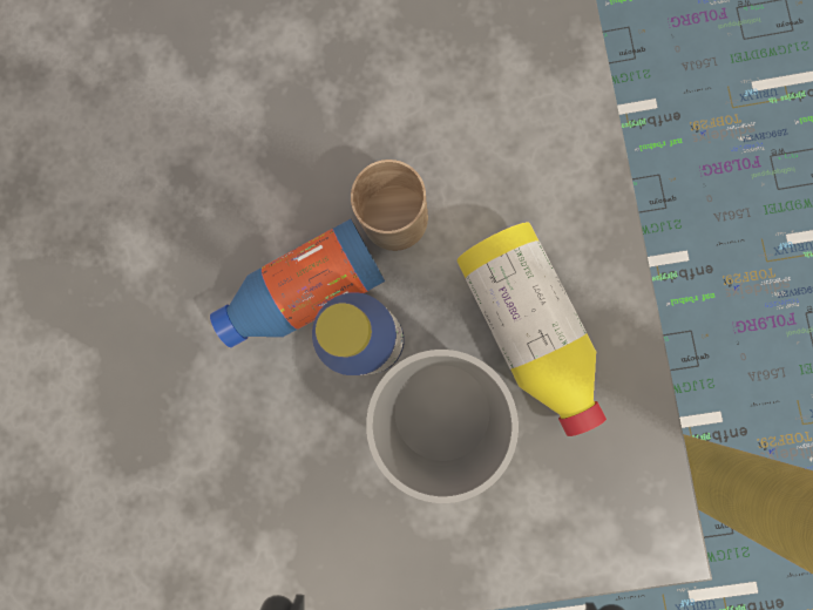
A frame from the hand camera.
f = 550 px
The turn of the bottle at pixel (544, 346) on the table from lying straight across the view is 64 deg.
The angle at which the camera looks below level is 83 deg.
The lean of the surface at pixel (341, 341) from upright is 90 deg.
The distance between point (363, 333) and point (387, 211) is 15.8 cm.
